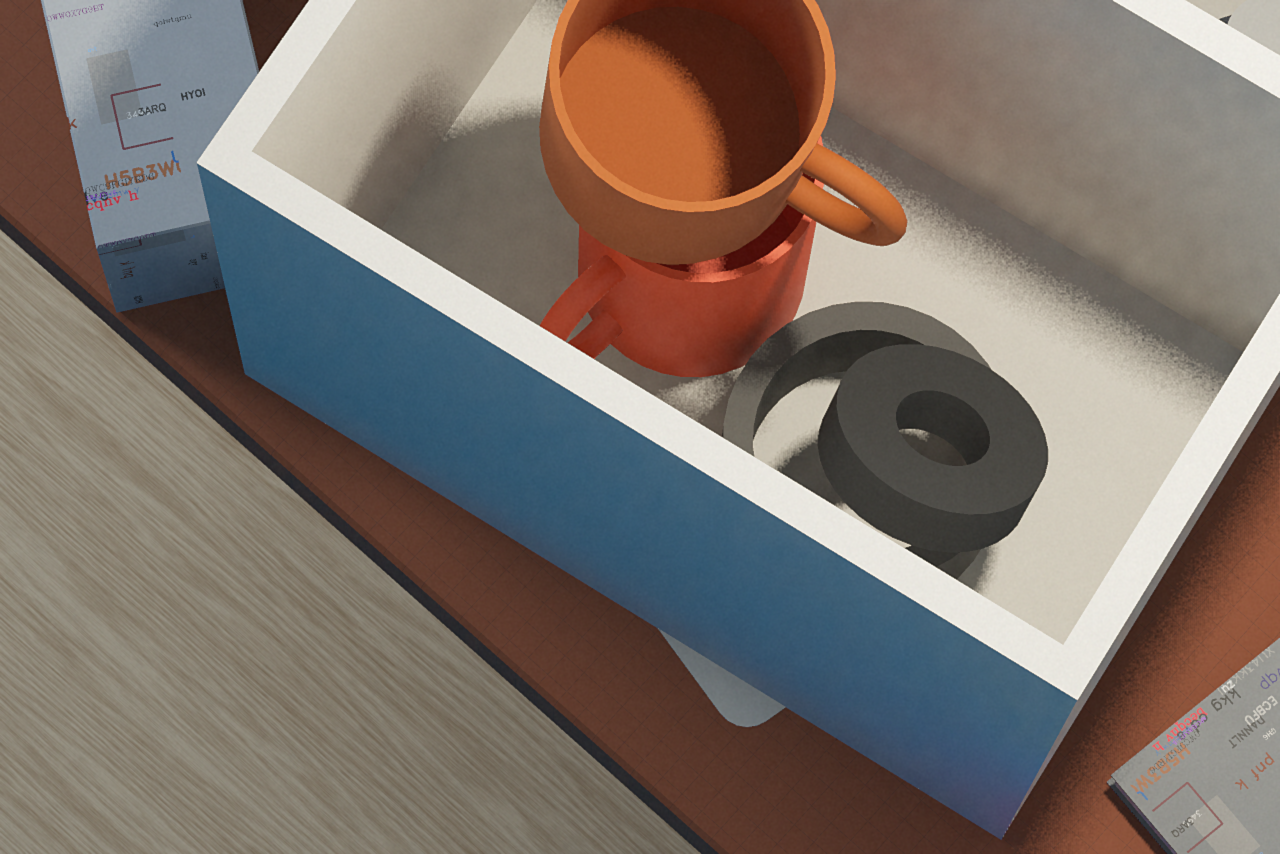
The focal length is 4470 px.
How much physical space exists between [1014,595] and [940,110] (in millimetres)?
165

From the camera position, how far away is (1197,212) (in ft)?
4.72

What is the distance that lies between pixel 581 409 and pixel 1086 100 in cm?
21.3

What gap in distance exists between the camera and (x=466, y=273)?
1528 millimetres

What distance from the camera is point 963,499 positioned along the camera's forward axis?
55.59 inches

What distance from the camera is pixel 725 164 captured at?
1419mm

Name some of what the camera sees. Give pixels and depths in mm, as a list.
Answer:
- mug (699, 127): 1421 mm

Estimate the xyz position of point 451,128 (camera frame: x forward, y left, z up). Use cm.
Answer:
(154.2, 6.5, 10.3)

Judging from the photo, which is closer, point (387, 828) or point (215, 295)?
point (215, 295)

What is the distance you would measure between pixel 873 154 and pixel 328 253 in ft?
0.95

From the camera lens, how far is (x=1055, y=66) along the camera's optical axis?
4.588 feet

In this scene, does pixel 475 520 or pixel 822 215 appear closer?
pixel 822 215

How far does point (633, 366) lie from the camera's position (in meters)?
1.52

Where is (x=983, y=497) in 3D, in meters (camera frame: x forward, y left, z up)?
(1.415, -0.109, -0.022)

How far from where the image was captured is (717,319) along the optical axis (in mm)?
1457

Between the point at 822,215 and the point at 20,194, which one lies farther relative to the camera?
the point at 20,194

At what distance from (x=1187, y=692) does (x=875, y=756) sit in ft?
0.36

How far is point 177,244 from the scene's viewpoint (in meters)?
1.47
